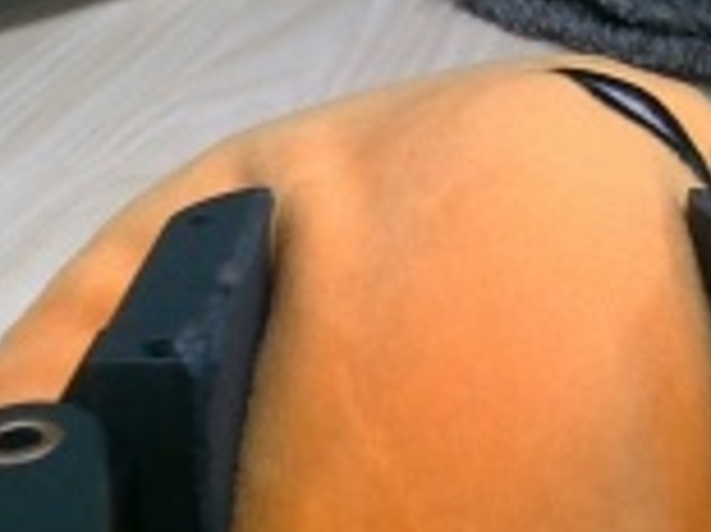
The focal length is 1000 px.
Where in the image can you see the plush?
(451, 227)

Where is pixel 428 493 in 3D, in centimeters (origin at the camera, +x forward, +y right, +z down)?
(8.1, 0.6, 1.8)

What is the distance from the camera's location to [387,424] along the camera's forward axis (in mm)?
84

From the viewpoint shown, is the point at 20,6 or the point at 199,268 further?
the point at 20,6

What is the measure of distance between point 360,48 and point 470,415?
23.2 cm

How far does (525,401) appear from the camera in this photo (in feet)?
0.273

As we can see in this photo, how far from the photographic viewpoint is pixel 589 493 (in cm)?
8.0

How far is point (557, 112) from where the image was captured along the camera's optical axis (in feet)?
0.364

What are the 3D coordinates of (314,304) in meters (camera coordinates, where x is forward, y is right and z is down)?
(0.093, -0.004, 0.004)

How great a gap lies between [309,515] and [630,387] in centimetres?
2.9

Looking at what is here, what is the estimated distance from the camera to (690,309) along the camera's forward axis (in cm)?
9.0

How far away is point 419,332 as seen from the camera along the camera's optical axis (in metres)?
0.087

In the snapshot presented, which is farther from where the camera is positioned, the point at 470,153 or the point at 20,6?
the point at 20,6

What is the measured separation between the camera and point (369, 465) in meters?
0.083

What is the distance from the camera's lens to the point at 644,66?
294 mm

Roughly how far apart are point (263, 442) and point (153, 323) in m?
0.016

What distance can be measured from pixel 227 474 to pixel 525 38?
0.816 ft

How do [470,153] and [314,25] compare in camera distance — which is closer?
[470,153]
